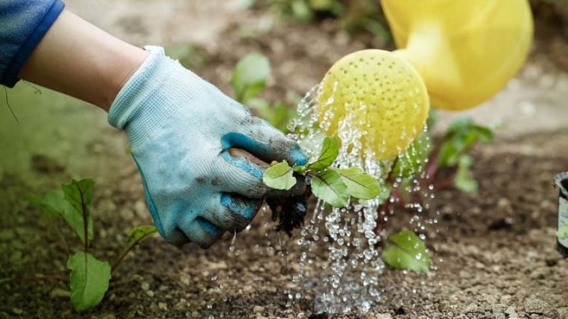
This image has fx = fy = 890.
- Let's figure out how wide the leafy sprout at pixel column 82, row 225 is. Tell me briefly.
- I'd put it at 3.7 in.
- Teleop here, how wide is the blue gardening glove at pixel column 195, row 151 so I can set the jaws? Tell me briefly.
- The blue gardening glove at pixel column 195, row 151: about 3.7 in.
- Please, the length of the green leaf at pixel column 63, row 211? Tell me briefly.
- It's 2.5 in long.
